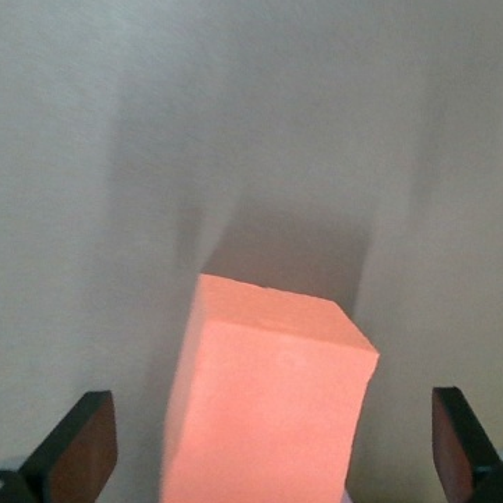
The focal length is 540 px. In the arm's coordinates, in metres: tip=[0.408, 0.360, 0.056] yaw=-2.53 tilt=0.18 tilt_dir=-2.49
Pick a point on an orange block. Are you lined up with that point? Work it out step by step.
Orange block: pixel (276, 365)
Spot straight below the gripper: (271, 387)
Error right in the image ~ 0.002 m
Error up in the image ~ 0.007 m
Image right, in the arm's axes = (cos(yaw), sin(yaw)) = (cos(-2.53), sin(-2.53)) = (-0.819, -0.574)
Image up, in the arm's axes = (-sin(yaw), cos(yaw)) = (0.574, -0.819)
Move = error right * image right + error up * image up = 0.002 * (-0.819, -0.574) + 0.007 * (0.574, -0.819) = (0.002, -0.007) m
Target = tip + move = (0.408, 0.360) + (0.002, -0.007) = (0.410, 0.353) m
Distance to move = sqrt(0.002**2 + (-0.007)**2) = 0.007 m
Lined up (within 0.02 m)? 0.007 < 0.02, so yes
